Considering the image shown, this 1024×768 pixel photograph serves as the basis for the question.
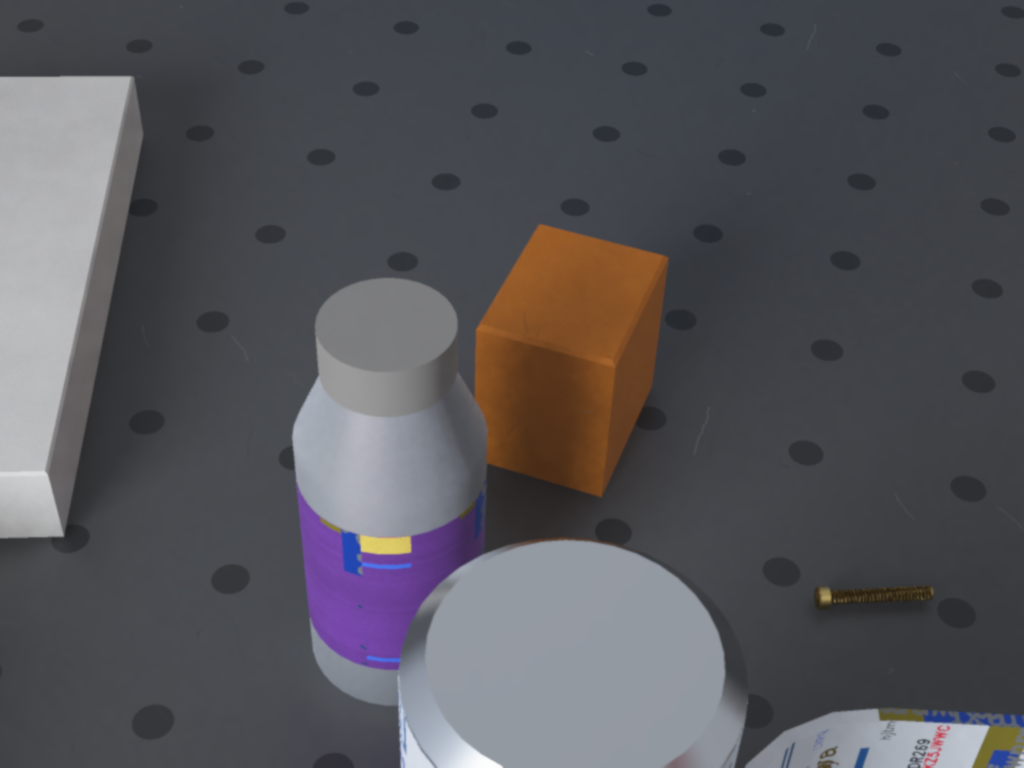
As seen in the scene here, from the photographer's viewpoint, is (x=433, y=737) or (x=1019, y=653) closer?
(x=433, y=737)

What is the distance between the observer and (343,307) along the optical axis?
0.327 m

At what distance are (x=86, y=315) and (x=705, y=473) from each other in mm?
187

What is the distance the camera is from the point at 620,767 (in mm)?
216

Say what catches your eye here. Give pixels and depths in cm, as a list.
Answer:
- bottle [384, 476]: 32.8 cm

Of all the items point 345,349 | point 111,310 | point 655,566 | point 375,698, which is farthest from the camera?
point 111,310

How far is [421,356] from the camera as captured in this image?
1.037ft

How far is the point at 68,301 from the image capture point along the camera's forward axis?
449 millimetres

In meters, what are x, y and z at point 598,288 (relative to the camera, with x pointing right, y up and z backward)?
(0.024, 0.026, -0.419)

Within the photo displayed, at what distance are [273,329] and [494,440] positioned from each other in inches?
3.59

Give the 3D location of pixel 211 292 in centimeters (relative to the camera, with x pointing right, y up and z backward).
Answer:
(-9.7, 2.9, -49.3)

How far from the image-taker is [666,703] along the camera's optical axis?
0.224 meters

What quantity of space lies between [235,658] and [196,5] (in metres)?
0.327

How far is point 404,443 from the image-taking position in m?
0.325

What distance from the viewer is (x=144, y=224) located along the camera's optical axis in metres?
0.518

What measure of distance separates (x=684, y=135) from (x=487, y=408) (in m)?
0.185

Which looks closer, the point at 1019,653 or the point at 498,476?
the point at 1019,653

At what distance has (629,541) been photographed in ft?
1.386
